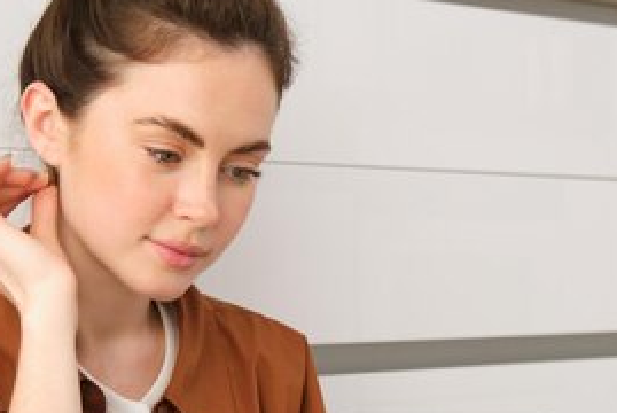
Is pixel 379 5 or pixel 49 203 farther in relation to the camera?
pixel 379 5

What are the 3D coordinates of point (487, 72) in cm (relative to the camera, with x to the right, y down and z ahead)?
(21, -15, 183)

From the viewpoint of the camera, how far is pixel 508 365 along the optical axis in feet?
6.01

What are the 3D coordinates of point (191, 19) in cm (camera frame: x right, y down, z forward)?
(-9, -14, 119)

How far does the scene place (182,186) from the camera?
3.85 feet

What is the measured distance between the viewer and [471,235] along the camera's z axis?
1.81 m

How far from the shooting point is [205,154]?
1.17 metres

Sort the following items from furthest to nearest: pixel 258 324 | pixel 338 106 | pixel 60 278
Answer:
pixel 338 106 > pixel 258 324 > pixel 60 278

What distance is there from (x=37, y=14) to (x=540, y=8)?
0.71 m

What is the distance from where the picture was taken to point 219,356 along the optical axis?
1327 millimetres

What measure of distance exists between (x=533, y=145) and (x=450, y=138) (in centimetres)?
13

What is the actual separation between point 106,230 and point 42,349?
13cm

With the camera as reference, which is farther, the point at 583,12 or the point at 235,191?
the point at 583,12

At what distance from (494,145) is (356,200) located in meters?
0.22

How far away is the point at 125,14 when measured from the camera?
1200 mm

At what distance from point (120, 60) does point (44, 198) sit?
0.46ft

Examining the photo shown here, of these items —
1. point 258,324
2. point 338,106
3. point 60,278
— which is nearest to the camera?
point 60,278

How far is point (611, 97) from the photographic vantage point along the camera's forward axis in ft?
6.41

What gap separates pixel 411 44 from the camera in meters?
1.76

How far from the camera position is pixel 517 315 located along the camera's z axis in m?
1.85

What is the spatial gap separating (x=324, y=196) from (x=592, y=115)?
434 mm

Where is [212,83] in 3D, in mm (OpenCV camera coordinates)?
(-73, -93, 1178)
